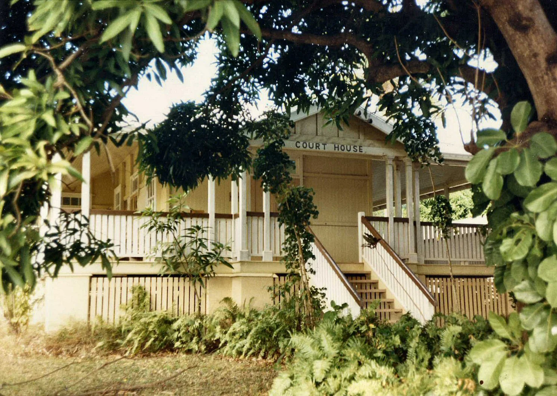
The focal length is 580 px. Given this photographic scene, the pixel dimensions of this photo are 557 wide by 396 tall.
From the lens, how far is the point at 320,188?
15805mm

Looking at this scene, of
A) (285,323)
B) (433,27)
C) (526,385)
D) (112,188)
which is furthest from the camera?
(112,188)

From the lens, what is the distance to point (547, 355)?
381 cm

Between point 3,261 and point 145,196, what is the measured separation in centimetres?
1199

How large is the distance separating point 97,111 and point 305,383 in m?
3.46

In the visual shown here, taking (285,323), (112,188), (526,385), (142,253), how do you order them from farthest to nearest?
(112,188)
(142,253)
(285,323)
(526,385)

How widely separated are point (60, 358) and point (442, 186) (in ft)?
46.3

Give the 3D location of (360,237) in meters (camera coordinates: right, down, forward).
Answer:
(1.94, 0.95, 13.81)

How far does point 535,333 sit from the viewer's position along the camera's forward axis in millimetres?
3594

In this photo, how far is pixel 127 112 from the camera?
4.79m

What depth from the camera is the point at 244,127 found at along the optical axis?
9.58 meters

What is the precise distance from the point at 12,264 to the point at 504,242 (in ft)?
10.1

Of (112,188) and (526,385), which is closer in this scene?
(526,385)

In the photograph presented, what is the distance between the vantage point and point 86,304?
38.1 ft

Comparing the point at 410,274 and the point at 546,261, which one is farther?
the point at 410,274

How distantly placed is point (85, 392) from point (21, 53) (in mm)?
4530

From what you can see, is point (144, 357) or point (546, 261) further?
point (144, 357)

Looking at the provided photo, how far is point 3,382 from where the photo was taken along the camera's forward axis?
8039 millimetres

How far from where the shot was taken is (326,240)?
15461 mm

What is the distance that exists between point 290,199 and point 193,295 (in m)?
4.00

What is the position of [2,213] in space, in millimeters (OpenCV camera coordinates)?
(-1865, 106, 3932)

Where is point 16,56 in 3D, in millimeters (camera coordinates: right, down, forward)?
(-2506, -1355, 5562)

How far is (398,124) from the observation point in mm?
9312
